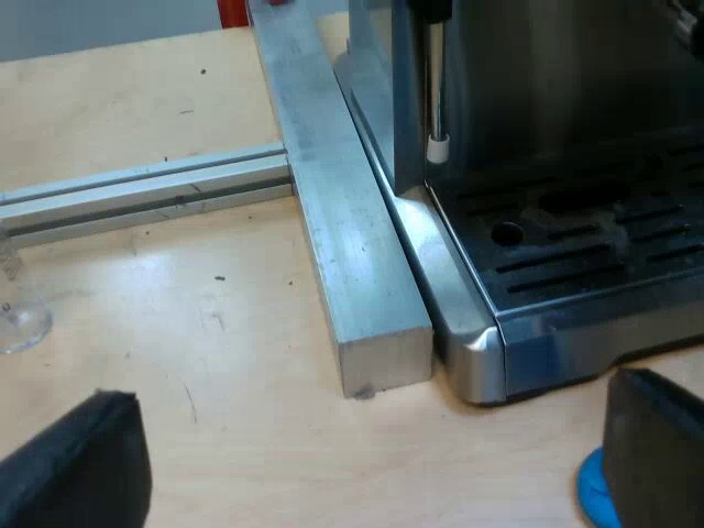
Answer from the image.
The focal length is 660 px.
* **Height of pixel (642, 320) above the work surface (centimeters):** 5
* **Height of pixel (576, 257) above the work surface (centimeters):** 6
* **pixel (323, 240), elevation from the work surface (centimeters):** 5
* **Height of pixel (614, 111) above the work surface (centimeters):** 8
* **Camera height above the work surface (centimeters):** 32
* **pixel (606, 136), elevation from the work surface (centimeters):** 6
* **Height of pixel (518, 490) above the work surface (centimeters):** 0
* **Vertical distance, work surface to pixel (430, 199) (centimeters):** 5
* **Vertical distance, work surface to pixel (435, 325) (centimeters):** 4
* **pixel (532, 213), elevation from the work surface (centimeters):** 6
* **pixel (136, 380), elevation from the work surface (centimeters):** 0
